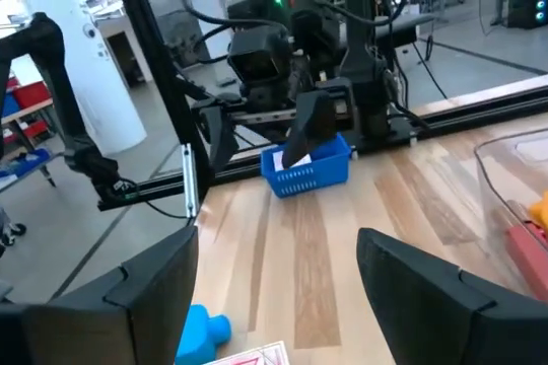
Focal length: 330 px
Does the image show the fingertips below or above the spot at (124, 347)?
The fingertips appear above the spot at (124, 347) in the image.
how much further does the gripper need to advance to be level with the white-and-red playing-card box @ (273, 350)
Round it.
The axial distance from the jaws to the white-and-red playing-card box @ (273, 350) is 14 cm.
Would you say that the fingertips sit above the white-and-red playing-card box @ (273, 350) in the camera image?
Yes.
